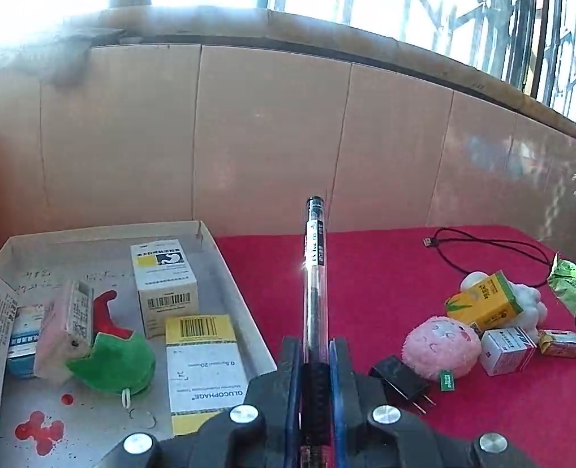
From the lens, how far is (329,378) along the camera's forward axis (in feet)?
0.346

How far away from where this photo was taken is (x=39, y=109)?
0.319 meters

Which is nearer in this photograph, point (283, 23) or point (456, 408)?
point (456, 408)

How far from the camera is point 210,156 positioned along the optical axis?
0.422 metres

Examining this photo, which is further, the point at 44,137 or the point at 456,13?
the point at 456,13

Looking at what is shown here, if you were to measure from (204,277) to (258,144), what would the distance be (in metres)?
0.180

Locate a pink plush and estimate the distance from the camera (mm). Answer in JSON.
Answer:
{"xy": [442, 346], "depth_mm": 245}

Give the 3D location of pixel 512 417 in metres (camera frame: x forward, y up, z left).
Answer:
(0.218, -0.153, -0.187)

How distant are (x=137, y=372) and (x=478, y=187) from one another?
638mm

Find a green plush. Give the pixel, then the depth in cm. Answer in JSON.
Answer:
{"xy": [114, 364], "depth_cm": 19.5}

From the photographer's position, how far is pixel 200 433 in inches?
2.77

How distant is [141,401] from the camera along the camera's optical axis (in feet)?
0.705

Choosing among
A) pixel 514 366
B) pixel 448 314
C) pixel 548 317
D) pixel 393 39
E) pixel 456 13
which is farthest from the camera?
pixel 456 13

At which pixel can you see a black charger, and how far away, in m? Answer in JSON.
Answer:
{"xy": [400, 381], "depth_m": 0.238}

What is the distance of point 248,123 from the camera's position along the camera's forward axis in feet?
1.377

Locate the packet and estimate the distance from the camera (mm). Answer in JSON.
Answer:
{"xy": [572, 282], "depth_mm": 148}

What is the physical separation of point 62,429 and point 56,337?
6.9 centimetres

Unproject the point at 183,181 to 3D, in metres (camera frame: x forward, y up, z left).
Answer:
(0.423, 0.066, 0.132)

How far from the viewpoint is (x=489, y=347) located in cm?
27.0

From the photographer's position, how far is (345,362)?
0.330ft

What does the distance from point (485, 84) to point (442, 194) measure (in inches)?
9.91

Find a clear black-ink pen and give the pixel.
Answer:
[316, 280]

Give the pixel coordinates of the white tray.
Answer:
[233, 280]
